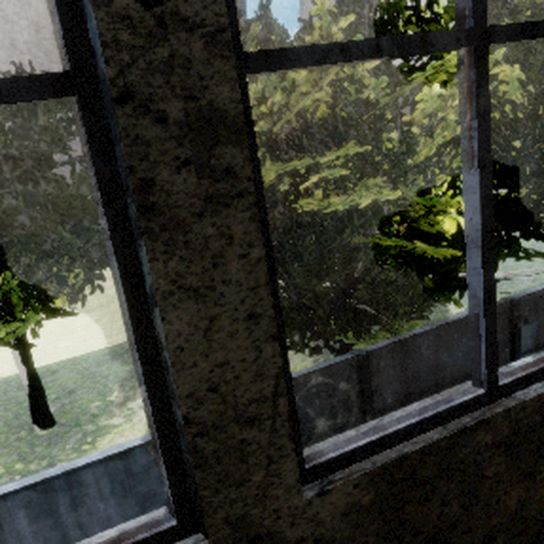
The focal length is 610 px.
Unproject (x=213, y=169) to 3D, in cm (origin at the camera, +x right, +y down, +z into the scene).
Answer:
(-16, -26, 166)

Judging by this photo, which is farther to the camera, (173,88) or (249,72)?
(249,72)

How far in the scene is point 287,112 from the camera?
866cm

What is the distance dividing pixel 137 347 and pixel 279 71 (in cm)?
89

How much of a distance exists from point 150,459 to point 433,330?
444 centimetres

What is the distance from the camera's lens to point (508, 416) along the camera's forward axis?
7.77 feet

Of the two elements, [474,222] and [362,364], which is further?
[362,364]

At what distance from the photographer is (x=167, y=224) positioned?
5.26 feet

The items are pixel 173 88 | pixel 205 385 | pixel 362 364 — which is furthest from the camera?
pixel 362 364

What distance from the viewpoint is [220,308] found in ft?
5.57

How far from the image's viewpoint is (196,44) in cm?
161

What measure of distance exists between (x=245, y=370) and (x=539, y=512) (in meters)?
1.63

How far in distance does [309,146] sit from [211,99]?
7859mm

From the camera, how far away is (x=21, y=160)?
1588 centimetres

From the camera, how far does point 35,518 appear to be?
5831 mm

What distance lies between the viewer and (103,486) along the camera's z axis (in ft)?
20.3

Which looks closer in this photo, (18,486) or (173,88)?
(173,88)

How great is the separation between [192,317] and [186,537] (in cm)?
71

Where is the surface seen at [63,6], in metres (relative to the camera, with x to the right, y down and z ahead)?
(-0.49, -0.61, 1.51)

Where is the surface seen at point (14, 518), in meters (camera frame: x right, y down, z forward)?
(-2.64, 2.51, 5.72)

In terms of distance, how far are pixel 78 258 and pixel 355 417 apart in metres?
9.74

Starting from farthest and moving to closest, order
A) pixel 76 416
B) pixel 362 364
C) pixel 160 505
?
pixel 76 416, pixel 362 364, pixel 160 505

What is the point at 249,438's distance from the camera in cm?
178
